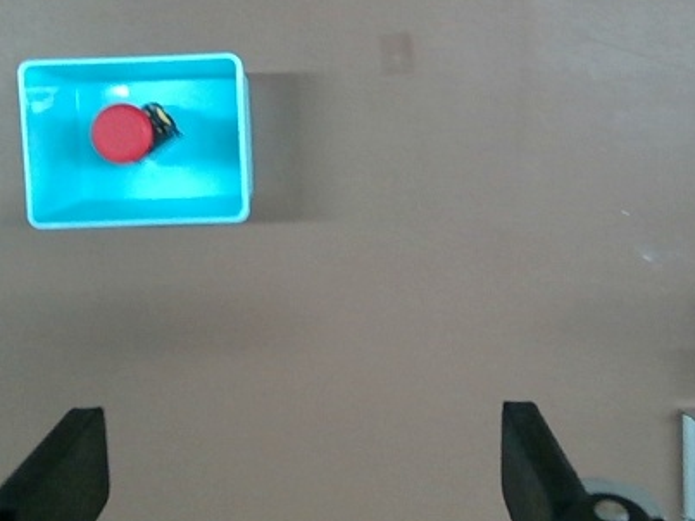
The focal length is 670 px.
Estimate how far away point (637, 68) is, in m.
0.499
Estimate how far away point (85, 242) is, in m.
0.505
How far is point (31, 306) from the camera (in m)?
0.507
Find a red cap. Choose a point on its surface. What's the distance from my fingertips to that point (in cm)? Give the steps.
Where the fingertips would meet: pixel (308, 420), depth: about 16.4 cm
Red cap: pixel (121, 126), depth: about 42.1 cm
Ahead = object depth - fingertip depth = 42.1 - 16.4 = 25.7 cm
Right of the fingertips: about -13.4 cm
Down from the fingertips: about -8.8 cm
Total distance = sqrt(ahead^2 + right^2 + down^2) = sqrt(25.7^2 + (-13.4)^2 + (-8.8)^2) = 30.3 cm
